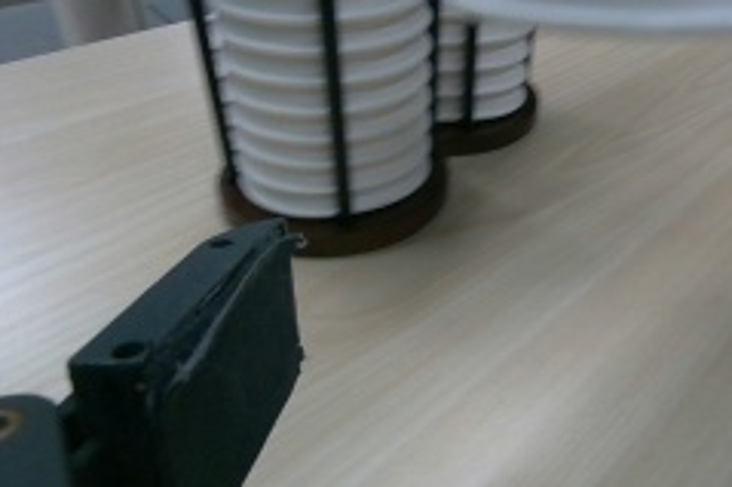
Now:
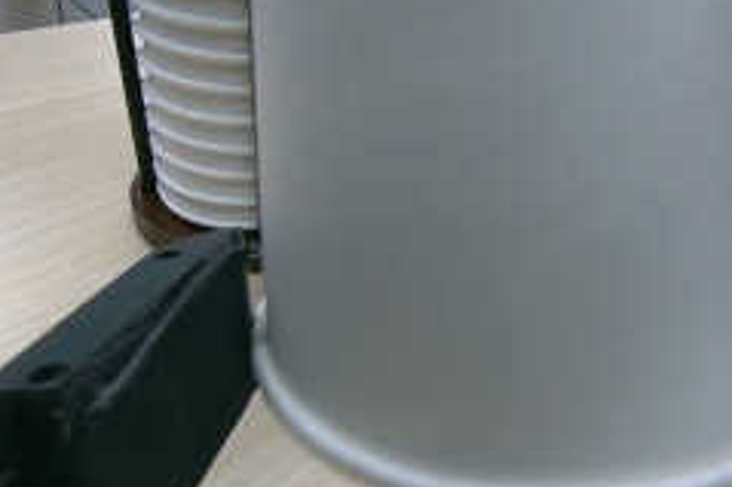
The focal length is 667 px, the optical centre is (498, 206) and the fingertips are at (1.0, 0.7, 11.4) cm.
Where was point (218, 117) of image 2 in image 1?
[298, 109]
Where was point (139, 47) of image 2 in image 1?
[217, 47]
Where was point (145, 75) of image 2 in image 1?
[225, 73]
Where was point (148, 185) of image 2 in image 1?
[232, 178]
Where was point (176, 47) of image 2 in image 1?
[254, 44]
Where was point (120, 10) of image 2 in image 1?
[197, 12]
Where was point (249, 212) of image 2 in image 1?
[330, 199]
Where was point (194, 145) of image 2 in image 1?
[276, 138]
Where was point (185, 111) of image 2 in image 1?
[266, 106]
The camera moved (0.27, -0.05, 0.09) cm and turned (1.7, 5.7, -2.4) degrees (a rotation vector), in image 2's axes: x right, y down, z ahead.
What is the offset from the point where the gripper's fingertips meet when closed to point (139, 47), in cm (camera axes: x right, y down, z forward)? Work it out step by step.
Same point in image 1: (217, 47)
Lens distortion: small
Corrected for the turn = (217, 47) rotated by (-1.7, -5.7, 2.4) degrees = (144, 47)
Parallax in x = 144 − 139 = 5 px, too small to triangulate
Estimated depth ≈ 25.1 cm
Right of the camera = (x − centre x) × depth ÷ focal length = (139 − 498) × 25.1 ÷ 667 = -13.5 cm
Down from the camera = (y − centre y) × depth ÷ focal length = (47 − 206) × 25.1 ÷ 667 = -6.0 cm
Offset = (right, down, depth) − fingertips = (-13.5, -6.0, 25.1) − (1.0, 0.7, 11.4) = (-14.5, -6.7, 13.7) cm
Between the fingers? no
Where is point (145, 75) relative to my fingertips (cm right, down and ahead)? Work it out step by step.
Same point in image 1: (225, 73)
Lens distortion: small
Corrected for the turn = (225, 73) rotated by (-1.7, -5.7, 2.4) degrees = (152, 75)
Parallax in x = 152 − 145 = 7 px, too small to triangulate
Estimated depth ≈ 25.5 cm
Right of the camera = (x − centre x) × depth ÷ focal length = (145 − 498) × 25.5 ÷ 667 = -13.5 cm
Down from the camera = (y − centre y) × depth ÷ focal length = (75 − 206) × 25.5 ÷ 667 = -5.0 cm
Offset = (right, down, depth) − fingertips = (-13.5, -5.0, 25.5) − (1.0, 0.7, 11.4) = (-14.5, -5.7, 14.1) cm
Between the fingers? no
